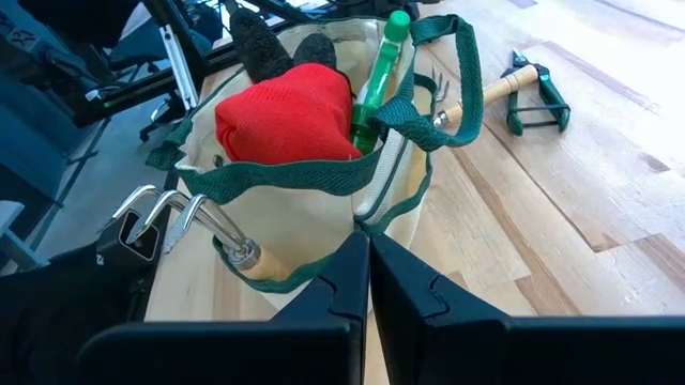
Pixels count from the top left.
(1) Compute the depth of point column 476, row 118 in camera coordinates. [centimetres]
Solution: 18.8 cm
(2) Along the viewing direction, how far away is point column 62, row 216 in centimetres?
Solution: 211.3 cm
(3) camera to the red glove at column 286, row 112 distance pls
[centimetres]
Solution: 17.6 cm
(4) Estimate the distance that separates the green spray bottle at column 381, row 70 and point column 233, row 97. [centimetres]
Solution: 9.8 cm
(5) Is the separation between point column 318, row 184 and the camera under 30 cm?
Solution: yes
